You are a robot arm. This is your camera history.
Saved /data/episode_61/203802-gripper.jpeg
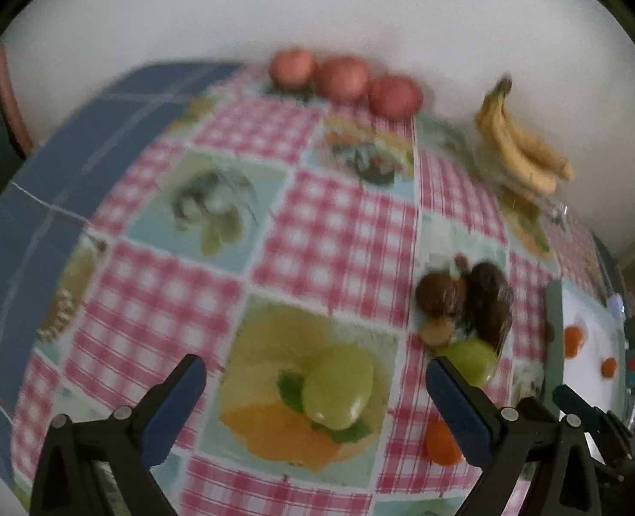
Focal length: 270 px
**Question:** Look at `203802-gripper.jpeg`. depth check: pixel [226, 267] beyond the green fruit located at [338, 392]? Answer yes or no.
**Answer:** Yes.

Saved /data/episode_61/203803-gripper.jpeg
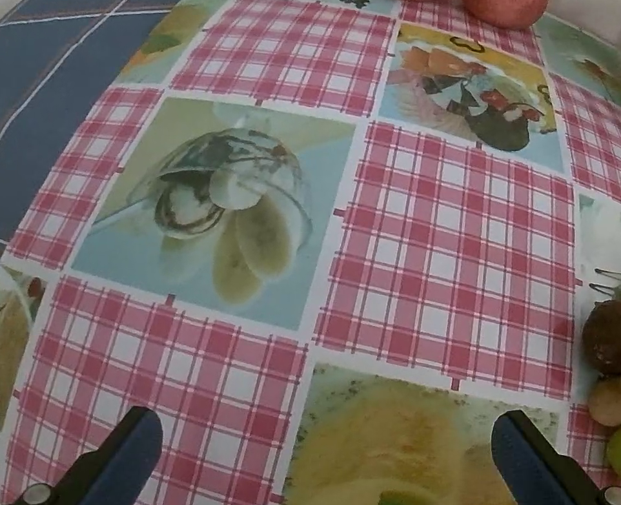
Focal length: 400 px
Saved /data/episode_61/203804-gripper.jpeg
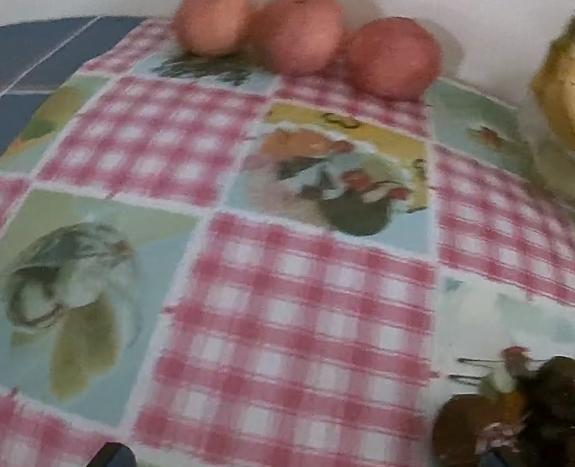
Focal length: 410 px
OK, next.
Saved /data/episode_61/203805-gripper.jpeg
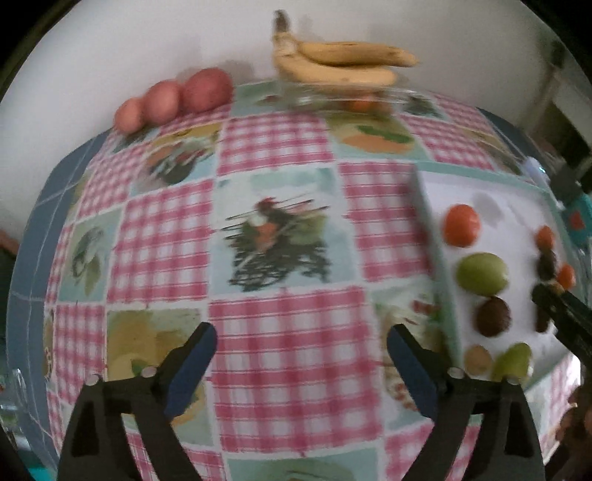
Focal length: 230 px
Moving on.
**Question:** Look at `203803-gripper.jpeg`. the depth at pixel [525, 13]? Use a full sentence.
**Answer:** Pixel [525, 13] is at a depth of 10 in.

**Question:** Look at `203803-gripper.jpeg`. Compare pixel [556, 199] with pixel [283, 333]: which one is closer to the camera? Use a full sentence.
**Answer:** In the comparison between pixel [556, 199] and pixel [283, 333], the closer to the camera is pixel [283, 333].

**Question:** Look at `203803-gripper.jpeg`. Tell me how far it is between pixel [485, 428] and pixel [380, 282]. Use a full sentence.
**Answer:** Pixel [380, 282] lies at a distance from pixel [485, 428] of about 3 in.

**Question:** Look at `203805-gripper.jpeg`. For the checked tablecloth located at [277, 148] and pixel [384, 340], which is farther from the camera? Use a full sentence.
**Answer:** Between the checked tablecloth located at [277, 148] and pixel [384, 340], the more distant from the lens is the checked tablecloth located at [277, 148].

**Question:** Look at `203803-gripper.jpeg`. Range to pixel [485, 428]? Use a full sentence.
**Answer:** Pixel [485, 428] lies at roughly 5 in from the camera.

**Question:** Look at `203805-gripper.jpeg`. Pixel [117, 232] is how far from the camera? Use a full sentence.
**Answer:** Pixel [117, 232] is at a depth of 8 in.

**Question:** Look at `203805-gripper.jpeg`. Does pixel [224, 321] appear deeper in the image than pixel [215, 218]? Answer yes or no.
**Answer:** No.

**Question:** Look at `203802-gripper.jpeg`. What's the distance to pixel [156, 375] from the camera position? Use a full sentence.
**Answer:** Measured from the camera, pixel [156, 375] is 5 in away.

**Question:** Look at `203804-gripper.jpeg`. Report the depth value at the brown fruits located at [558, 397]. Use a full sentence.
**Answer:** The estimated depth of the brown fruits located at [558, 397] from the camera is 6 in.

